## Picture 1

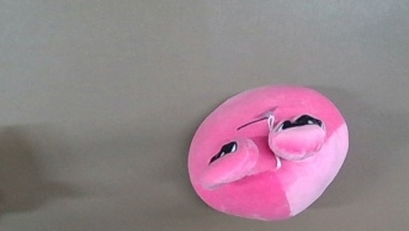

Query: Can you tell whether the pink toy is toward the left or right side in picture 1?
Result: right
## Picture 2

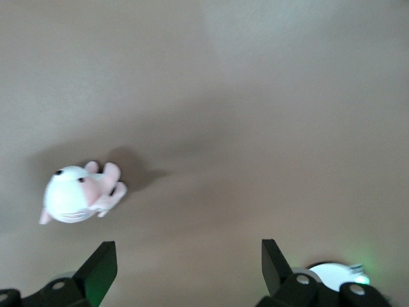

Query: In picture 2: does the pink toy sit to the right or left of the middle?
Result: left
